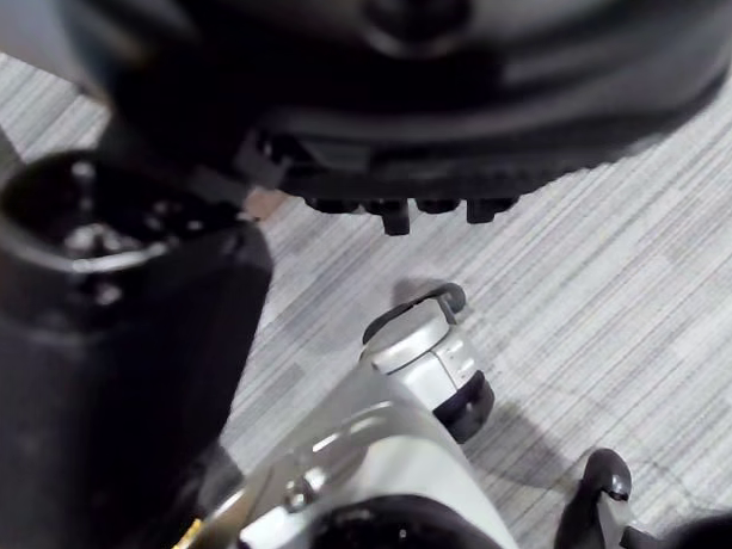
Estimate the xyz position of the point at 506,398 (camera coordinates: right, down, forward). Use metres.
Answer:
(0.246, 0.216, 0.622)

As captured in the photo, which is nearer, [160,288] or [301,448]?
[160,288]

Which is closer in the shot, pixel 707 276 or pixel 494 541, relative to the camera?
pixel 494 541

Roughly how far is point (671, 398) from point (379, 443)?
0.656 m

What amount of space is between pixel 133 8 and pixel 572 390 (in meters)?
0.714

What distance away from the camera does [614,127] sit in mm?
79

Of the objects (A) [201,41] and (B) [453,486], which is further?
(B) [453,486]

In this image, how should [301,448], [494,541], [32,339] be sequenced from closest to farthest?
[32,339]
[494,541]
[301,448]

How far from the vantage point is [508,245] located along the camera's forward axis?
0.635 m

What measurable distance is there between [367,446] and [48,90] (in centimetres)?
107.5

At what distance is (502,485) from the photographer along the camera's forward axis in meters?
0.619

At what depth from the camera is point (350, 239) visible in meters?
0.682

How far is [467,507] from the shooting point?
155 millimetres

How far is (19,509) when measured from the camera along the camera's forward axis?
3.54 inches

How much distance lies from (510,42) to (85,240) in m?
0.091

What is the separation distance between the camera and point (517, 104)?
8.0 cm

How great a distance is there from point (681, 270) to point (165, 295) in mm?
766

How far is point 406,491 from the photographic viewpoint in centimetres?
15.1

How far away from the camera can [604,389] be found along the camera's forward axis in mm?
601

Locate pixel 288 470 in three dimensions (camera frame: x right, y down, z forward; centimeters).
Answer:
(-3.7, 9.4, 17.4)

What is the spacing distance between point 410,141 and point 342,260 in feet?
1.990

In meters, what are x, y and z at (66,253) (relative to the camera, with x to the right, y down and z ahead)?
(-0.053, -0.004, 0.066)

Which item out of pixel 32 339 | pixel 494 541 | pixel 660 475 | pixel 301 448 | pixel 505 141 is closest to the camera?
pixel 505 141
